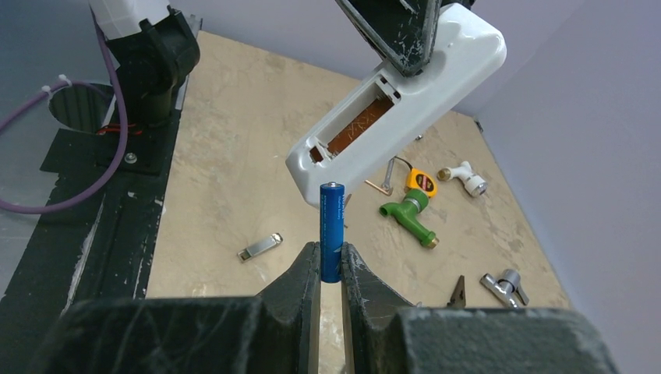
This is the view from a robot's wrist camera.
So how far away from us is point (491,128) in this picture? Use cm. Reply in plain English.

The image puts point (491,128) at a depth of 90.0 cm.

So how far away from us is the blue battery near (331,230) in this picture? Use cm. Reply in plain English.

The image puts the blue battery near (331,230) at a depth of 13.8 cm.

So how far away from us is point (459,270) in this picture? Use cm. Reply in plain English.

The image puts point (459,270) at a depth of 55.3 cm.

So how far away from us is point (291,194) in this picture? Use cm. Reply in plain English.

The image puts point (291,194) at a depth of 49.8 cm.

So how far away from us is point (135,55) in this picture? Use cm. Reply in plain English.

The image puts point (135,55) at a depth of 35.9 cm.

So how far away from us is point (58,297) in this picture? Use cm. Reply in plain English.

The image puts point (58,297) at a depth of 30.9 cm.

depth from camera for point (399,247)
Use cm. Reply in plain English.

In camera coordinates, point (399,247) has a depth of 52.7 cm.

